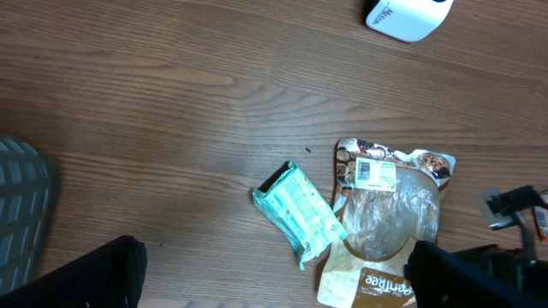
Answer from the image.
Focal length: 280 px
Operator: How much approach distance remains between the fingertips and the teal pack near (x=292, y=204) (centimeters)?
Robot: about 20.7 centimeters
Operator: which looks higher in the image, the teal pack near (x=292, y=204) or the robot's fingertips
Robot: the teal pack near (x=292, y=204)
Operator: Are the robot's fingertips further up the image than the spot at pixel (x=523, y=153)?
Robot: no
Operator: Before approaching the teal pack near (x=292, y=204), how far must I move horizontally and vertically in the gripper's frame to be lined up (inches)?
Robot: 0.8 inches to the right and 5.1 inches down
